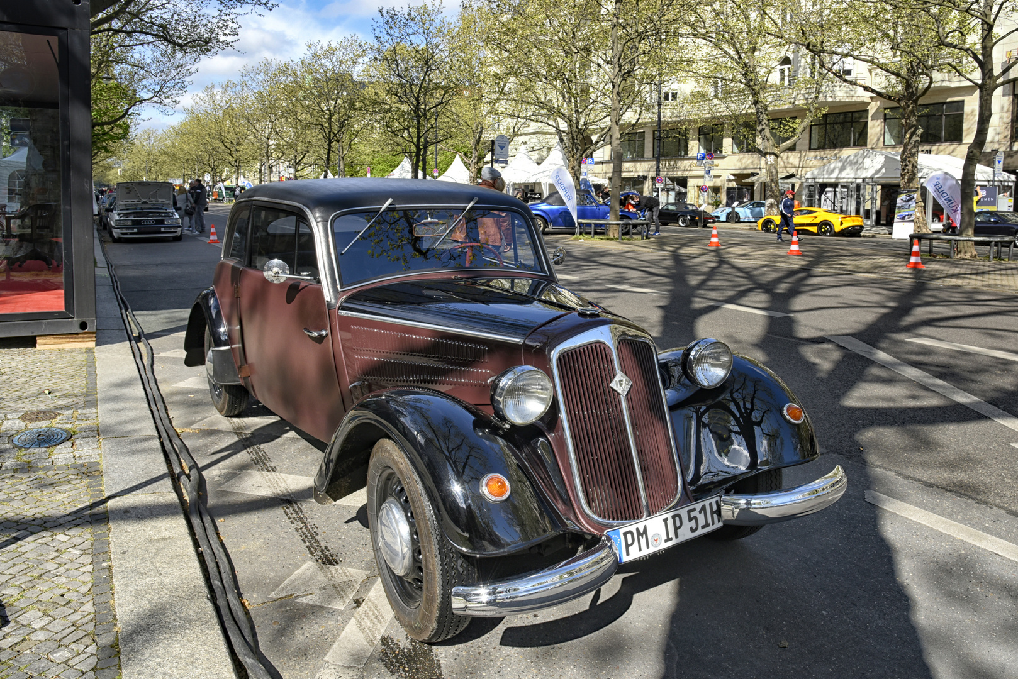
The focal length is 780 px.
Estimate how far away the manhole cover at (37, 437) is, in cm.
524.2
